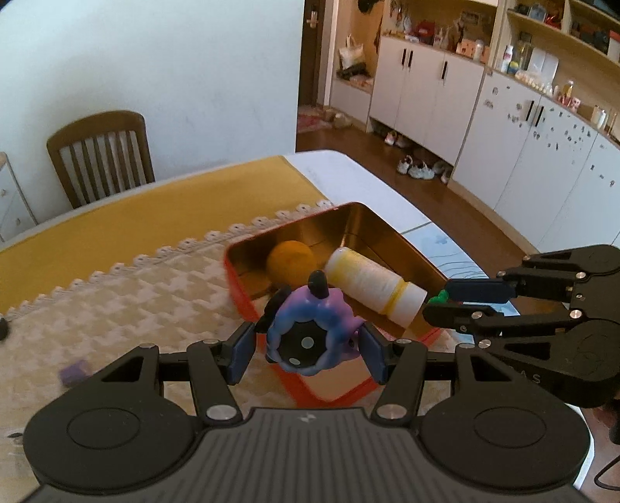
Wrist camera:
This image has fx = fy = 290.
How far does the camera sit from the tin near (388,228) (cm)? Around 32.1 centimeters.
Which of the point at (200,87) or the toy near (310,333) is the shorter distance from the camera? The toy near (310,333) is closer.
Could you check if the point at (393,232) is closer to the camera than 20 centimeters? no
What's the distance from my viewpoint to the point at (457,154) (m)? About 1.759 meters.
